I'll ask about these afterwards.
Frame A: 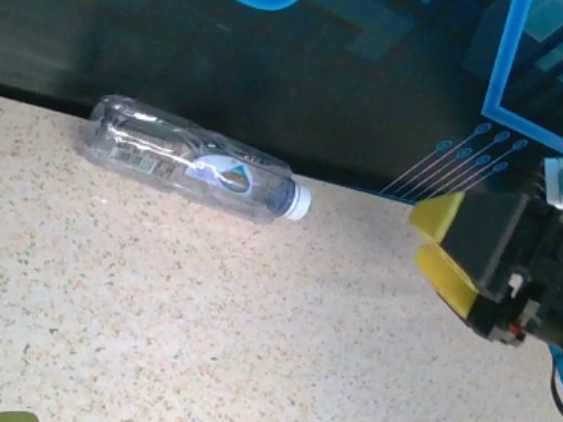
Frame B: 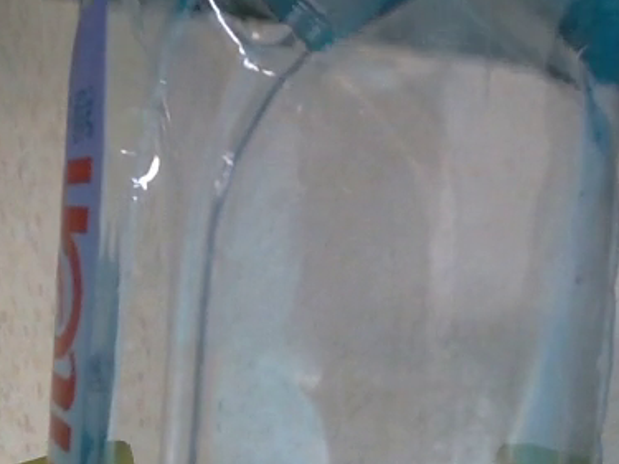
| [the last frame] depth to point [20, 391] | 32.5 centimetres |
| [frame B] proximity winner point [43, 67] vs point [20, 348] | point [20, 348] |
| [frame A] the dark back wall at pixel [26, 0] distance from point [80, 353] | 21.3 centimetres |
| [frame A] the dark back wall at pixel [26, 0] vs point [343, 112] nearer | the dark back wall at pixel [26, 0] |
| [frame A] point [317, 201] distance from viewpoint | 57.8 centimetres |
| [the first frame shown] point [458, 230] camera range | 33.9 centimetres |
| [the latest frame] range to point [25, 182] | 36.8 centimetres |
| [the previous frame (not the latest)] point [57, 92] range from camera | 44.0 centimetres |
